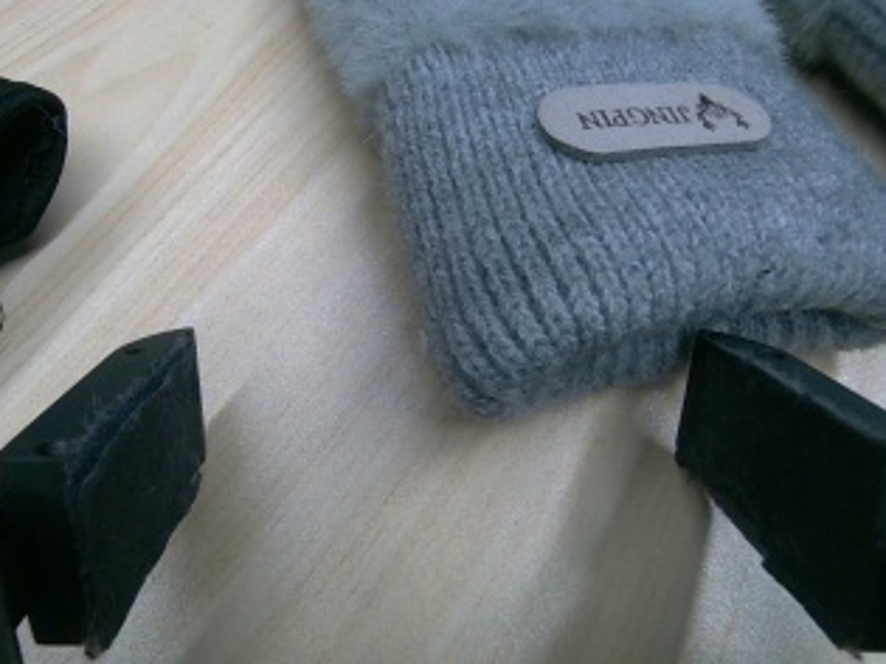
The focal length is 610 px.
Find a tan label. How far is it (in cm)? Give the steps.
Position in the image: (606, 122)
Endpoints: (541, 122), (769, 122)
Size in pixels = 769 - 541 = 228 px
Real size ~ 3.7 cm
Depth = focal length * real size / size in pixels = 610 * 3.7 / 228 = 9.9 cm
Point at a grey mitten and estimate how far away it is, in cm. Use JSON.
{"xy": [583, 260], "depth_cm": 8.7}
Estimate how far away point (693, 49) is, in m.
0.111
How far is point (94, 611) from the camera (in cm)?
6.2
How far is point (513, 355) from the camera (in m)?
0.087
